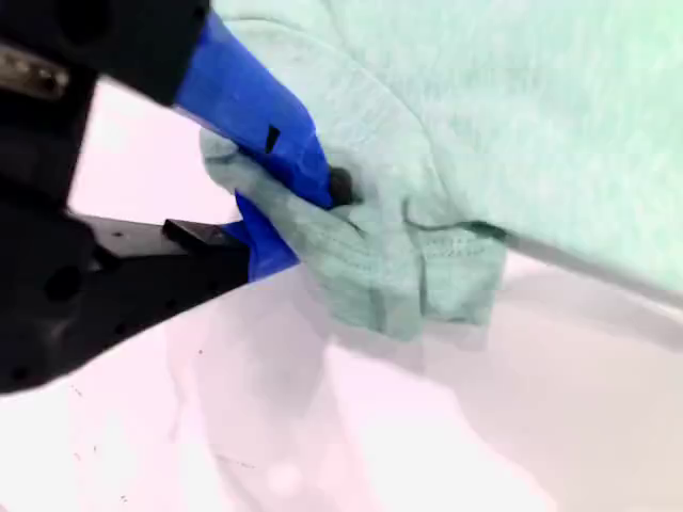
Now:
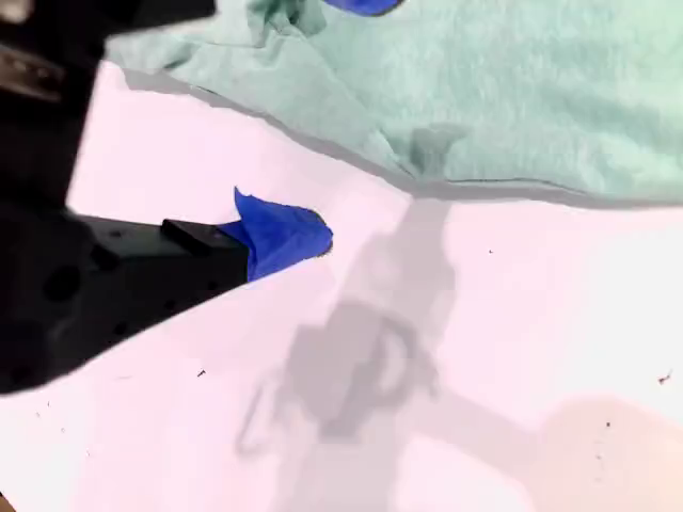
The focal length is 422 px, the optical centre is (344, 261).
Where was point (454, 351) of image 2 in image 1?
out of view
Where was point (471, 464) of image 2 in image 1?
out of view
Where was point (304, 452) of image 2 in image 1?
out of view
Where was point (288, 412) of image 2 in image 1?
out of view
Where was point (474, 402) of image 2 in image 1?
out of view
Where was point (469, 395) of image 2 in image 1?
out of view
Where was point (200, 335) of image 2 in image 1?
[472, 426]
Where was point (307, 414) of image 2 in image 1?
out of view
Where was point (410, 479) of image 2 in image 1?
out of view
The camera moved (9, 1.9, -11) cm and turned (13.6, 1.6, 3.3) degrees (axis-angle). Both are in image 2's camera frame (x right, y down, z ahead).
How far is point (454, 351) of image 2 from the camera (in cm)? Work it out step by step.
Same point in image 1: out of view, so can't triangulate
Estimated depth ~ 12.2 cm
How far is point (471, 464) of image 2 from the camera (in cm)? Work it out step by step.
Same point in image 1: out of view, so can't triangulate
Estimated depth ~ 11.4 cm
